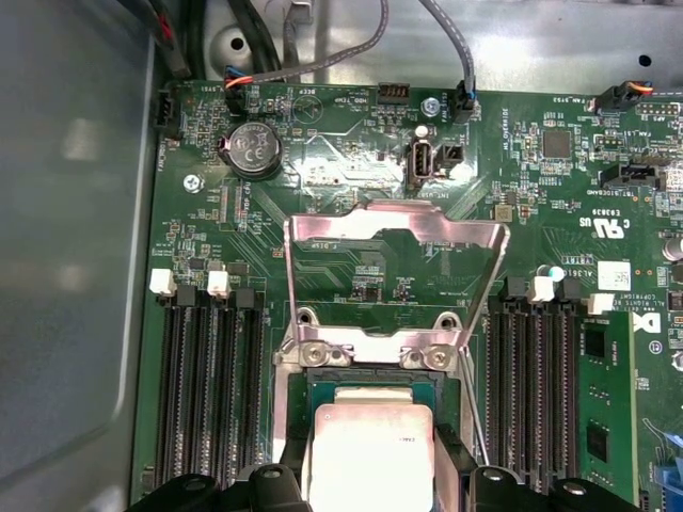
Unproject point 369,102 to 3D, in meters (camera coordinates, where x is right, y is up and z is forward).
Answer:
(0.012, 0.065, 0.173)

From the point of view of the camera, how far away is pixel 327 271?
16.6cm

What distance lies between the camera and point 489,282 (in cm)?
16.4

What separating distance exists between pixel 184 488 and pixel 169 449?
7.3 cm

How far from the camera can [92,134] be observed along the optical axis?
131 millimetres

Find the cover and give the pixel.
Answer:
(320, 236)

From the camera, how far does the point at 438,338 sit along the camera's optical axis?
0.528 ft

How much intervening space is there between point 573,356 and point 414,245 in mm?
73

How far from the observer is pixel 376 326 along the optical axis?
16.2 centimetres

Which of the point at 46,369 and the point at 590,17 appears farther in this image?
the point at 590,17

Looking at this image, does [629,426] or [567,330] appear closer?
[629,426]

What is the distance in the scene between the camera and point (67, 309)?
0.400 ft

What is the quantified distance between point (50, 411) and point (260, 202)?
9.7 cm

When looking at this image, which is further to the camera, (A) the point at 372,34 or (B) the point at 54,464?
(A) the point at 372,34

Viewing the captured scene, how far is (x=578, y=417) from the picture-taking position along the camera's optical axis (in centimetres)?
15.6

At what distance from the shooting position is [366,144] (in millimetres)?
171

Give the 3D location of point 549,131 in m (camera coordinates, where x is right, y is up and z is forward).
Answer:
(0.086, 0.053, 0.172)

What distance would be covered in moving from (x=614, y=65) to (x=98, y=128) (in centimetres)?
21.4
